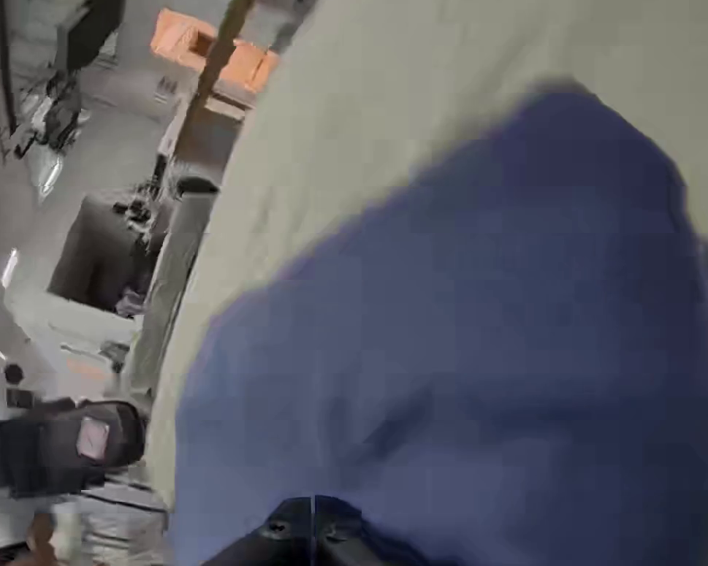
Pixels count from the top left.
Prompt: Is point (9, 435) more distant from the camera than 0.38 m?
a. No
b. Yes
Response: a.

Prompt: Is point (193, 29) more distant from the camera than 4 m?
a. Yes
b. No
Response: a.

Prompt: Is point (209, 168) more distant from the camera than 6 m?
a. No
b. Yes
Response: a.

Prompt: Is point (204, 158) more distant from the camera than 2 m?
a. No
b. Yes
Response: b.

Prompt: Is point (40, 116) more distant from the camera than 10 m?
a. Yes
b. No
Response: b.

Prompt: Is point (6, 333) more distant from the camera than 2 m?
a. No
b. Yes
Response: b.

